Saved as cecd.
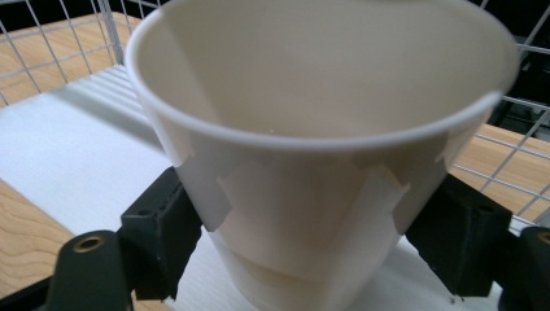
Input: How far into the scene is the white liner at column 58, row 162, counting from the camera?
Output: 0.191 m
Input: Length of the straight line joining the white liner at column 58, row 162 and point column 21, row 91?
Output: 0.150 m
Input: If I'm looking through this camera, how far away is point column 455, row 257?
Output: 0.070 m
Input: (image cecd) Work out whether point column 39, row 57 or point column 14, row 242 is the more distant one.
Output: point column 39, row 57
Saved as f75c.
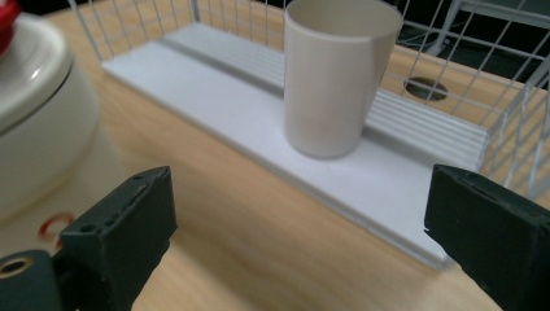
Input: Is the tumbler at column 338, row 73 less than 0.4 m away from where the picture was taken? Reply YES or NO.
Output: YES
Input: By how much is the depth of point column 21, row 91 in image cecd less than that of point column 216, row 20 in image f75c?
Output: 0.171 m
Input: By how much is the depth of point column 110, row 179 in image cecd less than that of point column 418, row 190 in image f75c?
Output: 0.029 m
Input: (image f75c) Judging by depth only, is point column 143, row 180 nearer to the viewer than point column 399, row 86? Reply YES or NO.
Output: YES
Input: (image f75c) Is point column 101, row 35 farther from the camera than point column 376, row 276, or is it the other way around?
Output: point column 101, row 35
